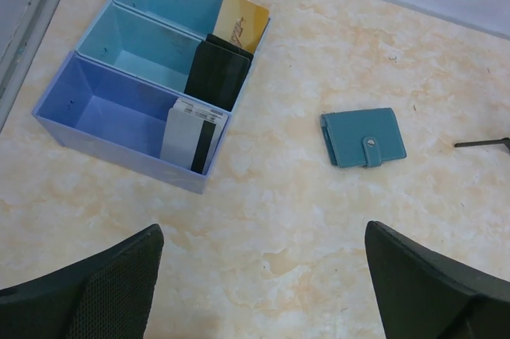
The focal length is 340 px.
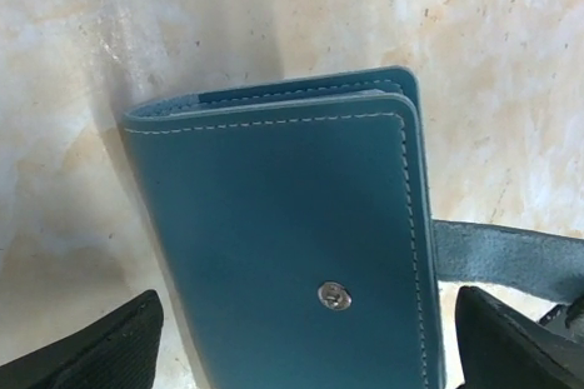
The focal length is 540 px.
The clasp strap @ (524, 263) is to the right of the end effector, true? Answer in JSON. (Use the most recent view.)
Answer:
{"answer": true}
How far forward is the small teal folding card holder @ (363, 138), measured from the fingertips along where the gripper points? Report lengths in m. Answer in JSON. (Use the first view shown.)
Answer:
{"answer_m": 0.251}
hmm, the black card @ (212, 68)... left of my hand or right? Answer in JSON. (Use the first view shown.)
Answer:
{"answer": "left"}
